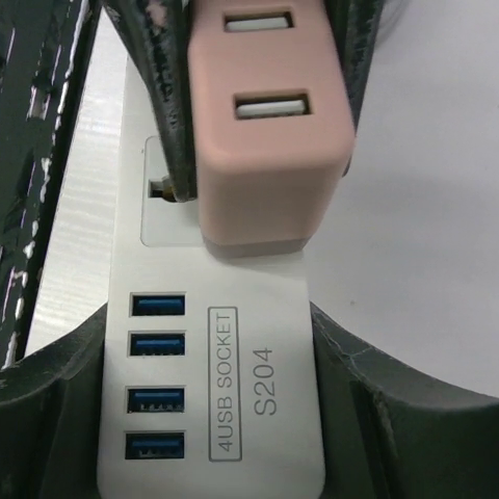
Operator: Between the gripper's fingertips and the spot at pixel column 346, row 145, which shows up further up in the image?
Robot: The spot at pixel column 346, row 145 is further up in the image.
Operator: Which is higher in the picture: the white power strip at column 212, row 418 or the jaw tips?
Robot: In the picture, the jaw tips appear higher than the white power strip at column 212, row 418.
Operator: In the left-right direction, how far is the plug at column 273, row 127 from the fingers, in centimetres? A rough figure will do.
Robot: 1 centimetre right.
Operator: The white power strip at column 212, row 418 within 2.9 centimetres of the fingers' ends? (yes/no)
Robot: No.
